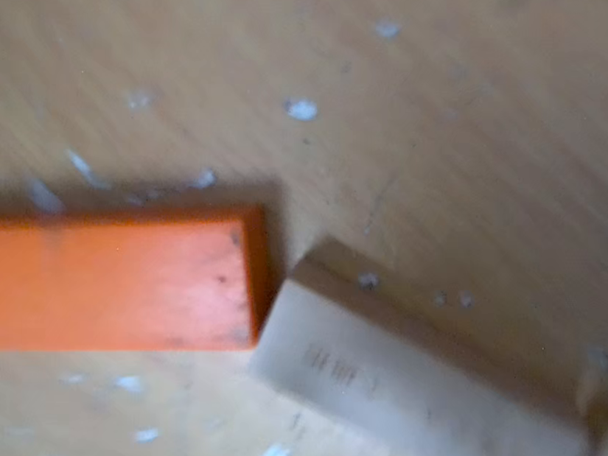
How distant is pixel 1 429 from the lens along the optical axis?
141mm

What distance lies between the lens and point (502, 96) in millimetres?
98

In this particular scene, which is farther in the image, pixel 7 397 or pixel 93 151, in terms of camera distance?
pixel 7 397

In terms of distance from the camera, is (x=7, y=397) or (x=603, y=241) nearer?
(x=603, y=241)

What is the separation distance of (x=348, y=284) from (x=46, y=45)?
8.3 centimetres

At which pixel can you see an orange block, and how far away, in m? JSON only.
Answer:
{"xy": [77, 286], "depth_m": 0.112}

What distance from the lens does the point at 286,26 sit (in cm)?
10.4

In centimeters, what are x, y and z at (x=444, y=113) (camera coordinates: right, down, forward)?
(3.0, -2.3, 10.1)

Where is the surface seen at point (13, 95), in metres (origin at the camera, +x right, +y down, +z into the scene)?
(-0.065, -0.028, 0.119)

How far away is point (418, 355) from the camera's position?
0.342 feet

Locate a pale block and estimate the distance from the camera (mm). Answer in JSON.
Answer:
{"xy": [411, 390], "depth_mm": 106}

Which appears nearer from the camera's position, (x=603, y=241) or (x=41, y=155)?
(x=603, y=241)

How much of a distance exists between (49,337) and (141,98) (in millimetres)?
53

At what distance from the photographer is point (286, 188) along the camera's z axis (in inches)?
4.37

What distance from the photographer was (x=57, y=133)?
0.391ft

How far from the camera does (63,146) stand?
0.392 ft

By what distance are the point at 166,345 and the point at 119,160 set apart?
4.0 centimetres

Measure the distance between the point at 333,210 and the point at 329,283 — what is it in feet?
0.050

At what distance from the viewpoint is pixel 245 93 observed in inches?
4.26
